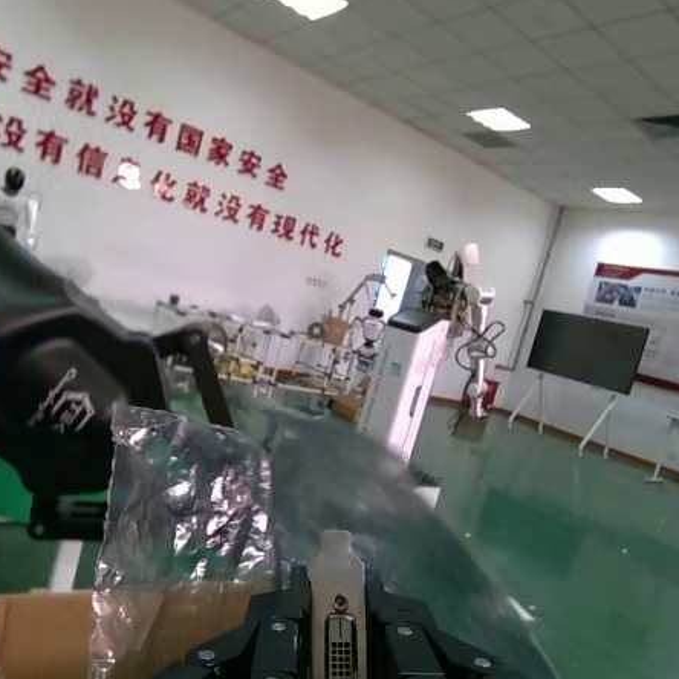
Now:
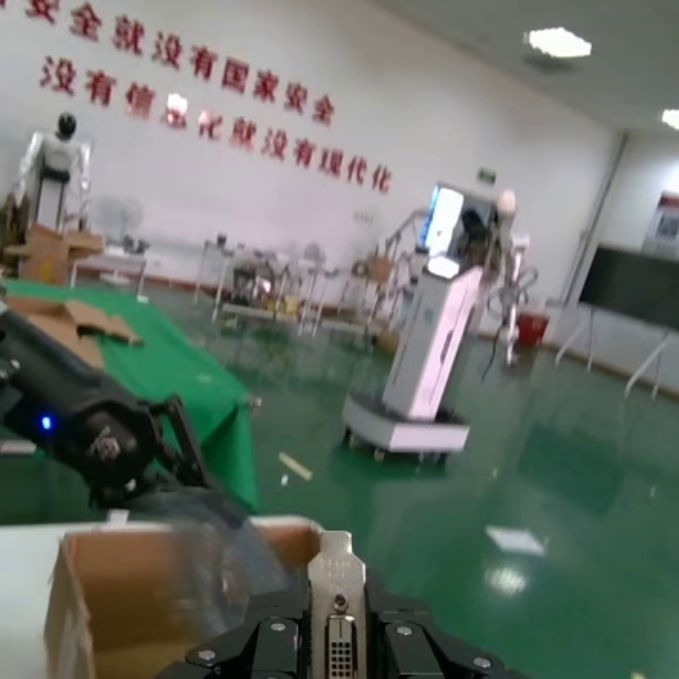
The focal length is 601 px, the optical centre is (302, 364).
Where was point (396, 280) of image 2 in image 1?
[351, 343]
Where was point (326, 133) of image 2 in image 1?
[279, 199]
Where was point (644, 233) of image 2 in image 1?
[584, 300]
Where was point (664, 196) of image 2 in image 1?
[600, 265]
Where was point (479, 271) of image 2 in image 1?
[446, 323]
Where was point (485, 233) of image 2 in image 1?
[450, 285]
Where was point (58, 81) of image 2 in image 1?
[7, 138]
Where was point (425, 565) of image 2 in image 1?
hidden
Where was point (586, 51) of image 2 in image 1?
[526, 128]
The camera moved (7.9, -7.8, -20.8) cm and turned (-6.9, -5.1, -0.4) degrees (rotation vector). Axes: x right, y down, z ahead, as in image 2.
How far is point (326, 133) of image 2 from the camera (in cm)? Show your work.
Same point in image 1: (279, 199)
Lens distortion: small
Corrected for the turn = (279, 199) rotated by (6.9, 5.1, 0.4) degrees = (334, 118)
Parallax in y = 118 - 133 = -15 px
Pixels from centre = 118 - 364 = -246 px
Depth = (focal length * move down - pixels from centre * move ahead) / parallax = (601 * (-7.8) - (-246) * (-20.8)) / (-15) = (-4687.8 - 5116.8) / (-15) = -9804.6 / (-15) = 653.6 cm
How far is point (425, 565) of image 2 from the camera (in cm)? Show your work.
Same point in image 1: hidden, so can't triangulate
Depth: about 254.4 cm
